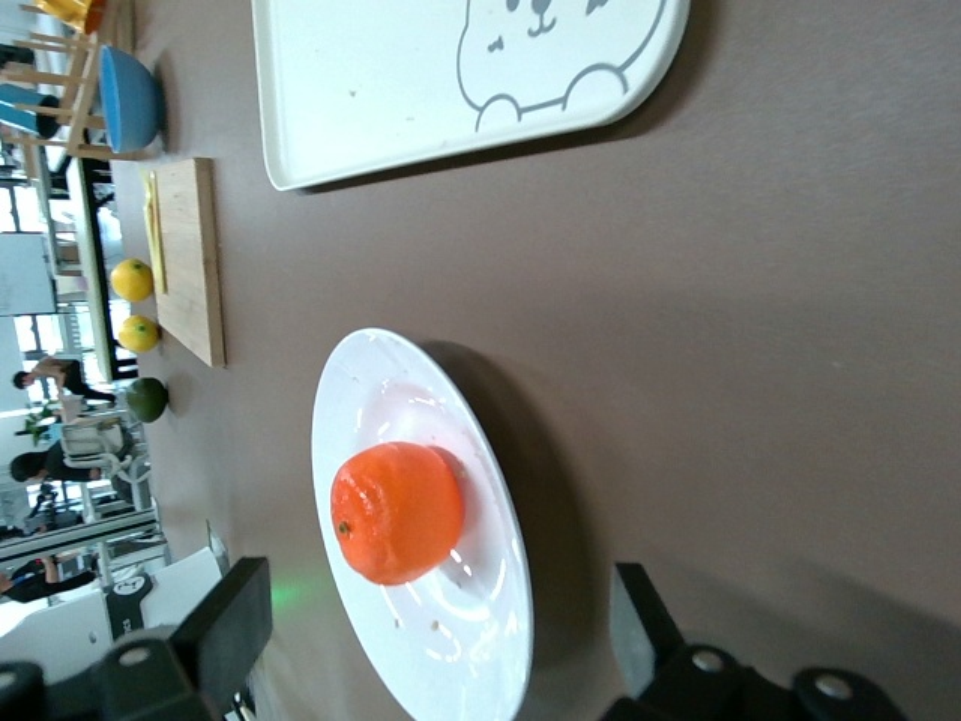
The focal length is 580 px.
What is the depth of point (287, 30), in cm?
41.9
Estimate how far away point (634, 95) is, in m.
0.196
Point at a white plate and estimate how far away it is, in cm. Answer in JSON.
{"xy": [445, 637], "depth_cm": 34.2}
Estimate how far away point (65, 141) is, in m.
0.950
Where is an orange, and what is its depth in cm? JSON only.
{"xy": [395, 494], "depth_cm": 28.6}
